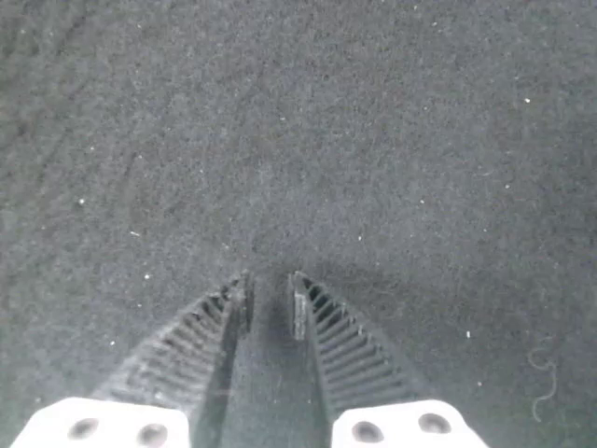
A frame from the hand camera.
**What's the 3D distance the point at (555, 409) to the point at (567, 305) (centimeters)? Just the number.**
3.3

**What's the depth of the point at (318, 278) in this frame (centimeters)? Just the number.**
13.7

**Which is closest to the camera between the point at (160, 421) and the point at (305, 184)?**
point at (160, 421)

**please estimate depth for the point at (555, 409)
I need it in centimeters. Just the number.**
13.4

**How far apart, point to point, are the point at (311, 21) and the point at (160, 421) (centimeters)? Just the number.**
12.7

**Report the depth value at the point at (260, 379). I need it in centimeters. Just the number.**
13.6

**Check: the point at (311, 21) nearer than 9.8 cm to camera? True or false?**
False

